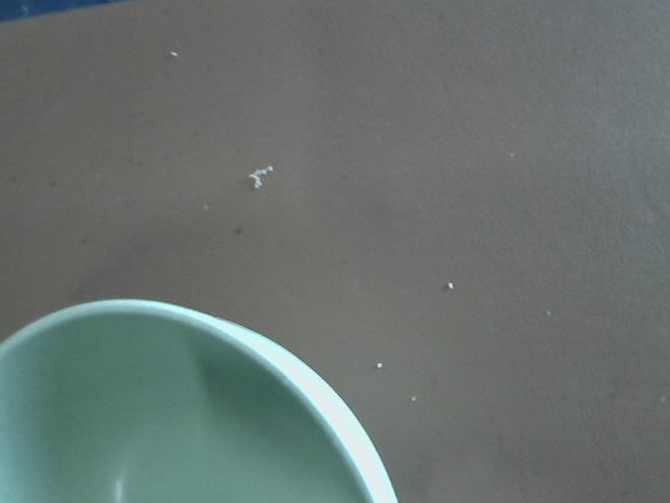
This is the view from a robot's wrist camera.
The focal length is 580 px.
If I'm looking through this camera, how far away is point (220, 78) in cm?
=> 20.5 centimetres
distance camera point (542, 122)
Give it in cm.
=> 18.3 centimetres
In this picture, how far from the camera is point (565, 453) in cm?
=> 17.9 centimetres
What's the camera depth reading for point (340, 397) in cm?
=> 19.3 centimetres
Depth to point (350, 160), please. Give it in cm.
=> 19.5 centimetres
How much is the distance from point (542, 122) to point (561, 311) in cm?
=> 6.0 centimetres
